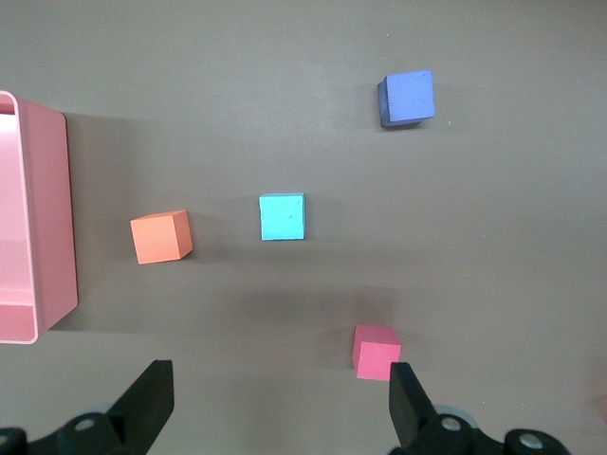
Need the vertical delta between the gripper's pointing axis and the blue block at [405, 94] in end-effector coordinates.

212 mm up

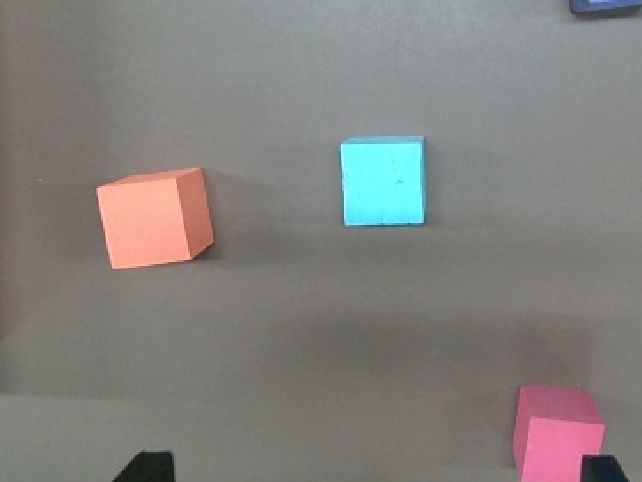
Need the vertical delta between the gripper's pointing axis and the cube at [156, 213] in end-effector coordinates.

31 mm up

